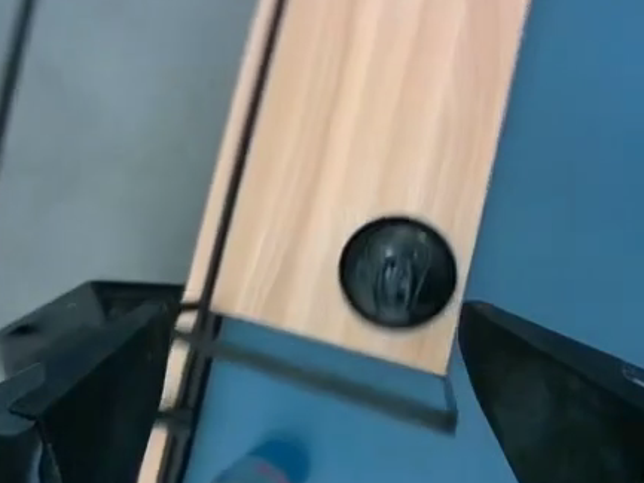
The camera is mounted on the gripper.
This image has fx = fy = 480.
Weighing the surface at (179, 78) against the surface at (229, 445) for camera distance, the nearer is the surface at (229, 445).
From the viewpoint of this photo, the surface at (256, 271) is 0.402 meters away.
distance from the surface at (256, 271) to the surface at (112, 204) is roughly 1.244 meters
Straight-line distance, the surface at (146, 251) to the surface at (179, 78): 0.555 meters.
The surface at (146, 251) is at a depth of 1.423 meters.
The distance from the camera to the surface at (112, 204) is 1.475 meters.
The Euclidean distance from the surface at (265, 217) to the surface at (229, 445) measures 0.214 meters.
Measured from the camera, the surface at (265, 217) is 0.406 meters away.
